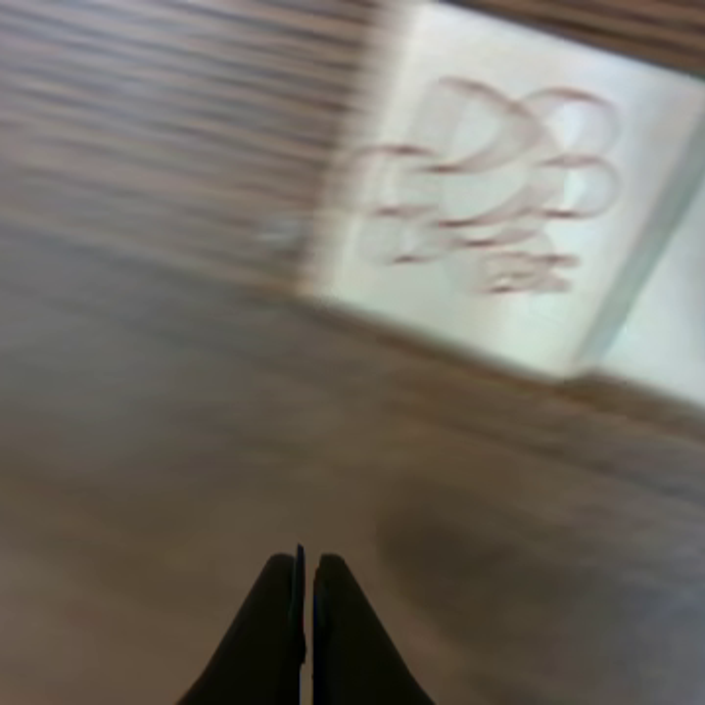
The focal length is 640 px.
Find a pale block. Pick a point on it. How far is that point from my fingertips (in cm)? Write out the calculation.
Where the fingertips would meet: pixel (306, 584), depth ≈ 9.5 cm
Pale block: pixel (519, 138), depth ≈ 5.8 cm
Ahead = object depth − fingertip depth = 5.8 − 9.5 = -3.7 cm
Right of the fingertips ≈ 2.0 cm
Down from the fingertips ≈ -5.4 cm
Straight-line distance = √(ahead² + right² + down²) = √((-3.7)² + 2.0² + (-5.4)²) = 6.8 cm
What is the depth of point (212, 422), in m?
0.116
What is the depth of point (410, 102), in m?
0.059
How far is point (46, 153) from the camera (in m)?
0.103
